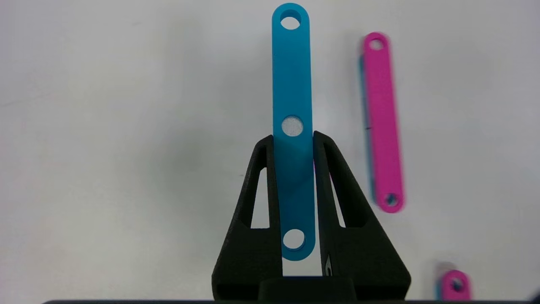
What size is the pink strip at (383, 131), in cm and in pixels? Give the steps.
Actual span ≈ 13.0 cm
Opposite edges: (374, 32), (391, 212)
Span in pixels = √((391 - 374)² + (212 - 32)²) = 181 px
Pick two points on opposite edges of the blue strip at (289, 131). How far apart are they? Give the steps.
Actual span ≈ 1.8 cm
Opposite edges: (273, 132), (312, 131)
Span in pixels = √((312 - 273)² + (132 - 131)²) = 39 px
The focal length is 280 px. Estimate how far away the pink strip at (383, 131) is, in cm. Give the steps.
Distance = focal length × actual span / span in pixels = 280 × 13.0 / 181 = 20.1 cm
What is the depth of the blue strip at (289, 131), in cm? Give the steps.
Distance = focal length × actual span / span in pixels = 280 × 1.8 / 39 = 12.9 cm
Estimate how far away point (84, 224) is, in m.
0.180
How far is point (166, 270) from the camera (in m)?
0.181
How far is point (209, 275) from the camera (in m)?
0.183
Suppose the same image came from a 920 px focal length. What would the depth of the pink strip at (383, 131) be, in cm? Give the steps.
Distance = focal length × actual span / span in pixels = 920 × 13.0 / 181 = 66.1 cm
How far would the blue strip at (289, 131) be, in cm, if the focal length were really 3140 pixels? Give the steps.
Distance = focal length × actual span / span in pixels = 3140 × 1.8 / 39 = 144.9 cm
